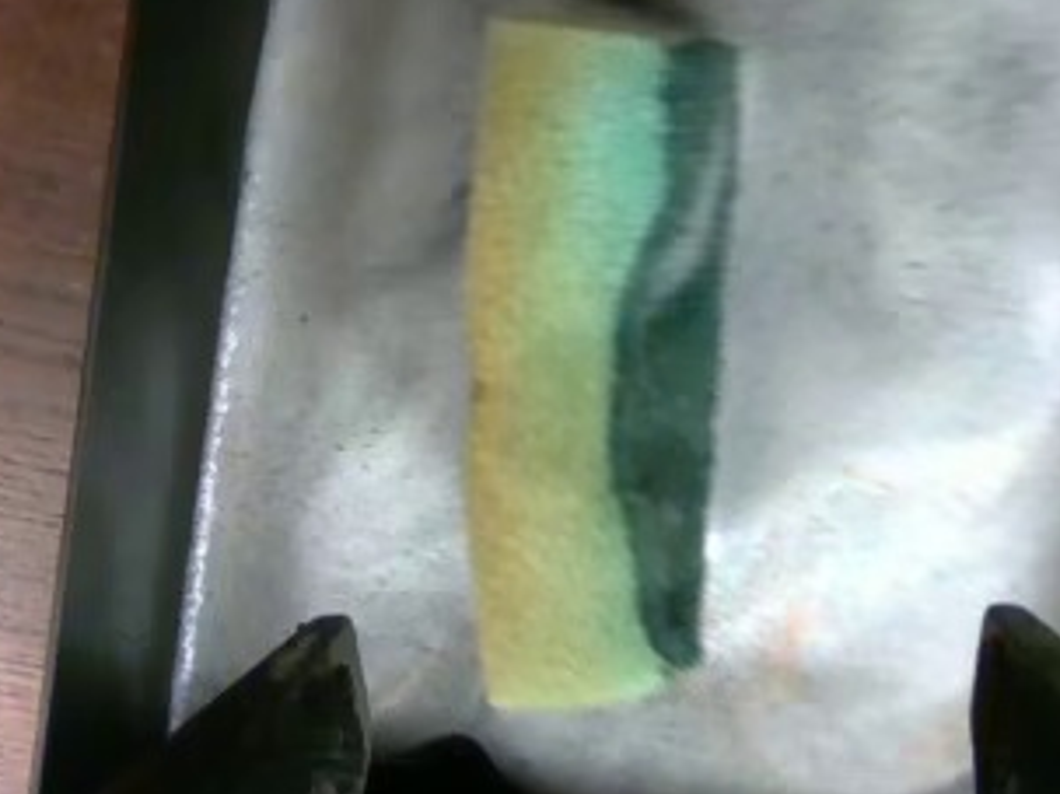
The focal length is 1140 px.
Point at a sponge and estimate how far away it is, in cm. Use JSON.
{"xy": [610, 106], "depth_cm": 13.7}
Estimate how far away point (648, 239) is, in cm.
14.3
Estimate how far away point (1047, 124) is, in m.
0.190
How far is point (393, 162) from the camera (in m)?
0.188
